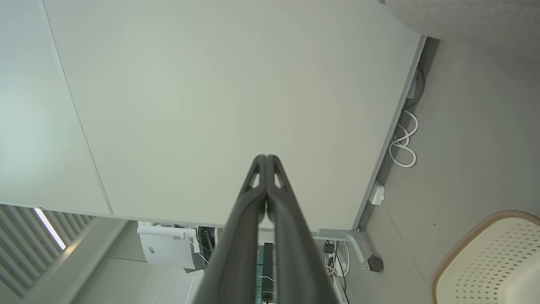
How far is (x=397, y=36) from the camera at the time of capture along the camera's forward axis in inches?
23.99

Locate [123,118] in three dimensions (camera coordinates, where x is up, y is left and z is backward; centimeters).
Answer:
(12.2, 53.1, -74.9)

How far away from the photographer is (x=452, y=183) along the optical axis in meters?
0.559

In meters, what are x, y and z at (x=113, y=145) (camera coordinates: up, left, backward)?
(0.023, 0.612, -0.808)

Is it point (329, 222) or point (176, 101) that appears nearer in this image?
point (176, 101)

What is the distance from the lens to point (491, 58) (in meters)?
0.463

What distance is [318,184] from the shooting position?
34.76 inches

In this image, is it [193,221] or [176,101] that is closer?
[176,101]

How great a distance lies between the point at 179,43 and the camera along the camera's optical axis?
62.7 centimetres

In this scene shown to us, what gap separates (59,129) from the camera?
2.577 feet

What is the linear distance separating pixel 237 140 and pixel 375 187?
637mm

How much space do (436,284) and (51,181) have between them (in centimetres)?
145.3

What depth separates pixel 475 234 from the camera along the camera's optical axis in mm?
339

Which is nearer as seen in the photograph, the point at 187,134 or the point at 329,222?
the point at 187,134

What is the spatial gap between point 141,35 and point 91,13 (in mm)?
156

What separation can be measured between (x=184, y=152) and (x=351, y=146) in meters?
0.655

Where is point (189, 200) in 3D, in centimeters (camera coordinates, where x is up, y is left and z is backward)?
(-22.6, 35.7, -94.1)

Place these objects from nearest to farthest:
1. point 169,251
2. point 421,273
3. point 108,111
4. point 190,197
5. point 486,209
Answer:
point 486,209 → point 421,273 → point 108,111 → point 190,197 → point 169,251

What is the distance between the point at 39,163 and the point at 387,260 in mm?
1564

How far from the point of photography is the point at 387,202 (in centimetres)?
86.7

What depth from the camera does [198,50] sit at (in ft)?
2.088

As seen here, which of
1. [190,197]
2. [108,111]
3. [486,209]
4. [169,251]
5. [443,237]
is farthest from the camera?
[169,251]

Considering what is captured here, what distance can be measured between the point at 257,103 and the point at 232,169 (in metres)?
0.296
